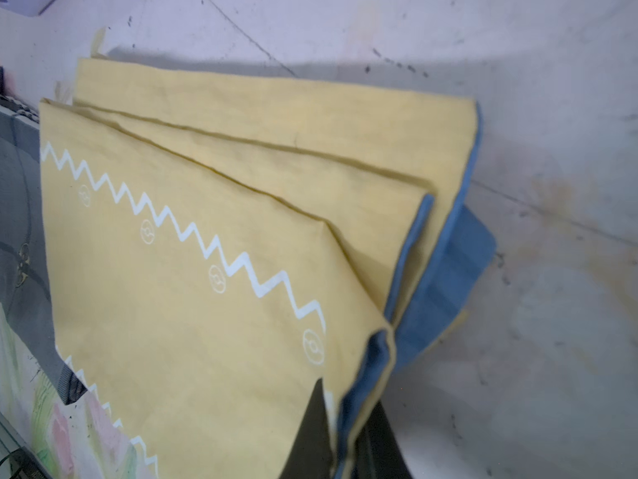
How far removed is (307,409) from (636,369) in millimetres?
83

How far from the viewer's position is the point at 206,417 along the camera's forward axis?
13.8 cm

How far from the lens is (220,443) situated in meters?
0.134

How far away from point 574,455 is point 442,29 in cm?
11.7

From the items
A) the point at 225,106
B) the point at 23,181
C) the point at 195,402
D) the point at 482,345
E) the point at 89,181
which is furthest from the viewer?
the point at 23,181

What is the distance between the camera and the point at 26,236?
0.913 ft

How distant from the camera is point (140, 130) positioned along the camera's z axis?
0.144m

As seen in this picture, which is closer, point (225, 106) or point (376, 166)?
point (376, 166)

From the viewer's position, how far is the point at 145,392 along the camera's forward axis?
165 mm

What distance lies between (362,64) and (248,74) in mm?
53

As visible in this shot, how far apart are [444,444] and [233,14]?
175mm

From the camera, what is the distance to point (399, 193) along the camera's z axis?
0.262 feet

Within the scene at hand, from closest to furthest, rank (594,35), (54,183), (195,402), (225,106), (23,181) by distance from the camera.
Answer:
(594,35)
(225,106)
(195,402)
(54,183)
(23,181)

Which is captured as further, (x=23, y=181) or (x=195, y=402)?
(x=23, y=181)

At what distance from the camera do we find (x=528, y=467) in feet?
0.258

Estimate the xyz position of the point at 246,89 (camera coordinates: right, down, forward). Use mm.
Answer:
(-28, -55, 111)

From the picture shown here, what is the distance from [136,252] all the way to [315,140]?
11.7 centimetres

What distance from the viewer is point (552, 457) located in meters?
0.075

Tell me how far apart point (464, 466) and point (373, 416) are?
0.043 meters

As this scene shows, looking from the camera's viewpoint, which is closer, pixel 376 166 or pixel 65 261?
pixel 376 166

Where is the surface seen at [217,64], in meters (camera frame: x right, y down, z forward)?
(-0.045, -0.074, 0.129)

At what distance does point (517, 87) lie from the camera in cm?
7.0

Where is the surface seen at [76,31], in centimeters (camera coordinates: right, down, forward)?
(-16.9, -13.6, 20.7)
